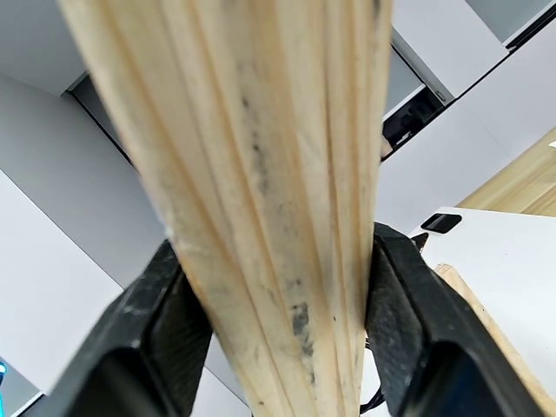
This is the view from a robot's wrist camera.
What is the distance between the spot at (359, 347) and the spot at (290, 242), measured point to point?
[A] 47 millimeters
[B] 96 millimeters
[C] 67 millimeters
A
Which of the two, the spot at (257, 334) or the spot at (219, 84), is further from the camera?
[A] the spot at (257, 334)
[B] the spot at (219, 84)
A
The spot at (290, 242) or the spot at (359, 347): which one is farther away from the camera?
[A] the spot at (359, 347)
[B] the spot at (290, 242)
A
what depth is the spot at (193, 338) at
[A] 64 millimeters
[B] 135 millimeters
A
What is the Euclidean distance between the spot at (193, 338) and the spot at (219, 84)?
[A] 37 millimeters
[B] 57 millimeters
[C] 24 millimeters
B
